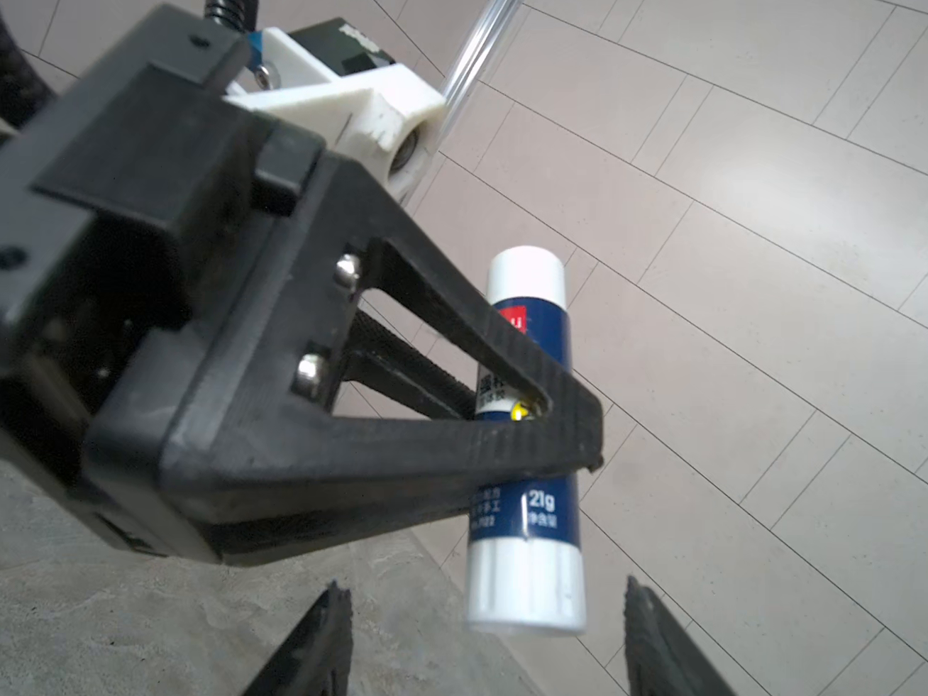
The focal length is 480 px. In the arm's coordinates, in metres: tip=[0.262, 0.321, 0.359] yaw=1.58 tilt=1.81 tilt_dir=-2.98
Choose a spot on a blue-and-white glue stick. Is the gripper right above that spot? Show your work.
Blue-and-white glue stick: at (525, 562)
Spot straight below the gripper: (478, 616)
Gap right in the picture ≈ 0.003 m
Gap up in the picture ≈ 0.002 m
Picture right, in the arm's axes = (cos(yaw), sin(yaw)) = (cos(1.58), sin(1.58)) = (-0.009, 1.000)
Picture up, in the arm's axes = (-sin(yaw), cos(yaw)) = (-1.000, -0.009)
Move = gap right * picture right + gap up * picture up = 0.003 * (-0.009, 1.000) + 0.002 * (-1.000, -0.009) = (-0.002, 0.003) m
New position = tip + move = (0.262, 0.321) + (-0.002, 0.003) = (0.260, 0.324) m
Distance to move = sqrt((-0.002)^2 + 0.003^2) = 0.004 m
Lined up (within 0.02 m)? 0.004 < 0.02, so yes
